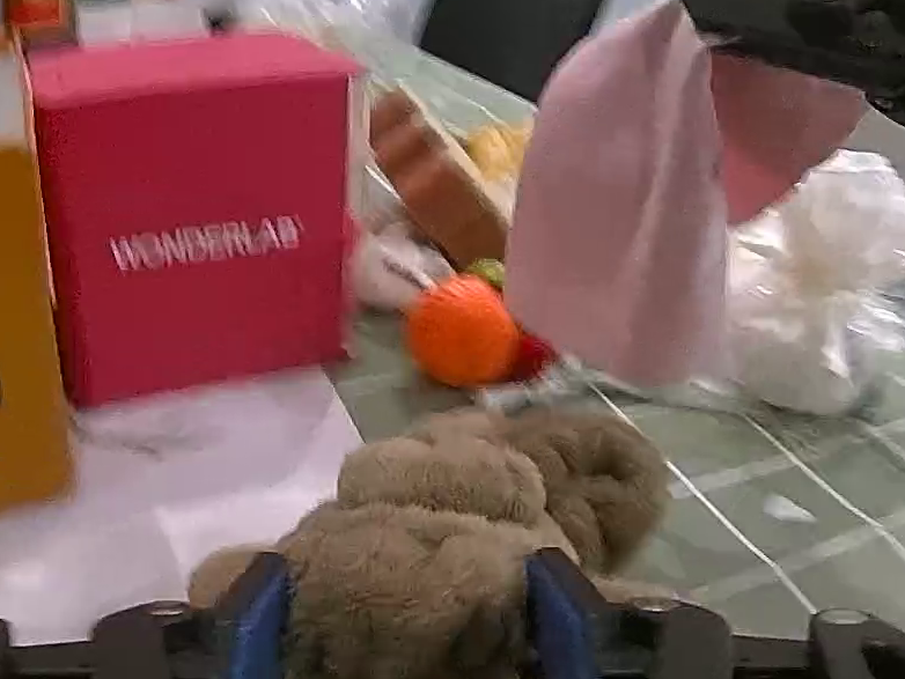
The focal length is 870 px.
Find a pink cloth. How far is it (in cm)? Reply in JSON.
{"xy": [622, 218], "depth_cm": 21.4}
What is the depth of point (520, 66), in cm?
86.3
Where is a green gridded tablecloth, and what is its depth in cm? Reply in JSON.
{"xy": [876, 518], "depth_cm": 26.5}
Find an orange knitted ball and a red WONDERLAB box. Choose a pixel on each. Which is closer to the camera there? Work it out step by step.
Orange knitted ball: at (465, 327), depth ~ 31.3 cm
Red WONDERLAB box: at (193, 218), depth ~ 28.3 cm
Compare the depths: 28.3 < 31.3
Closer to the camera: red WONDERLAB box
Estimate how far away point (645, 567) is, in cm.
24.5
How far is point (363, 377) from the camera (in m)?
0.331
